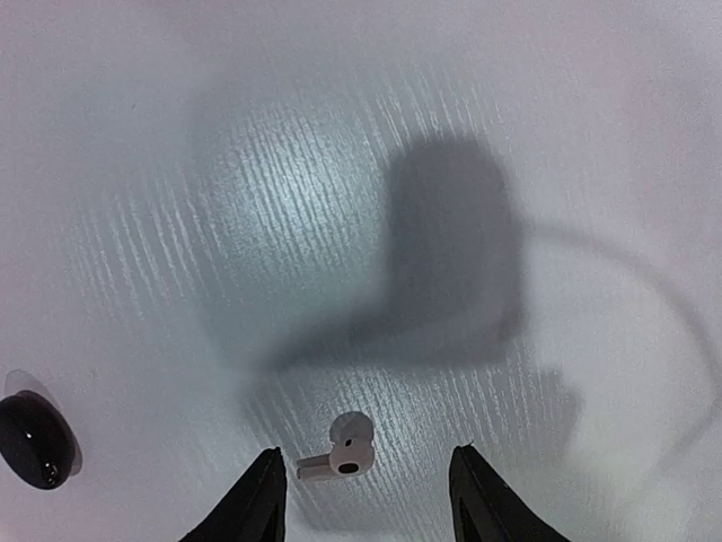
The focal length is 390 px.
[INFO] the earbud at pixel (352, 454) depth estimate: 0.12 metres.
